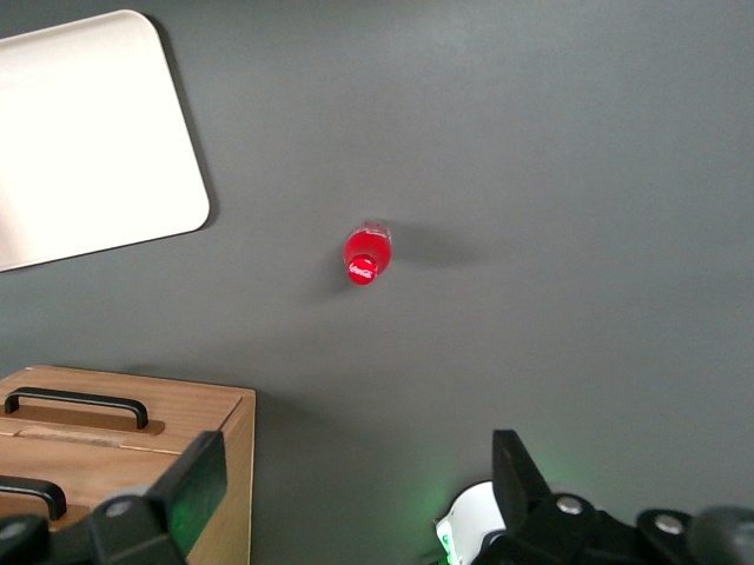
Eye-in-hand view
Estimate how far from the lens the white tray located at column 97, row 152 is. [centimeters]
57.2 cm

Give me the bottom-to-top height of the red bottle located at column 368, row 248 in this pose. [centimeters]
17.9 cm

